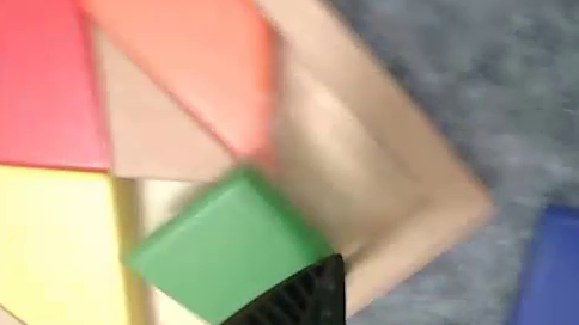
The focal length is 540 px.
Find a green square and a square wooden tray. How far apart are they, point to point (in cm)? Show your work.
Green square: pixel (229, 247), depth ≈ 12.1 cm
Square wooden tray: pixel (401, 179), depth ≈ 12.4 cm
Gap in the image plane ≈ 4.2 cm
Depth gap = 12.4 − 12.1 = 0.3 cm
Distance = √(gap in the image plane² + depth gap²) = √(4.2² + 0.3²) = 4.2 cm
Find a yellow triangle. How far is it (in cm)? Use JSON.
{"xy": [49, 257], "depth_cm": 13.2}
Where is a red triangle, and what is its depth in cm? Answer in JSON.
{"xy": [36, 30], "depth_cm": 10.6}
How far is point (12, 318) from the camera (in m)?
0.141
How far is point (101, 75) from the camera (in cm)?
10.9
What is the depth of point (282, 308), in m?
0.105
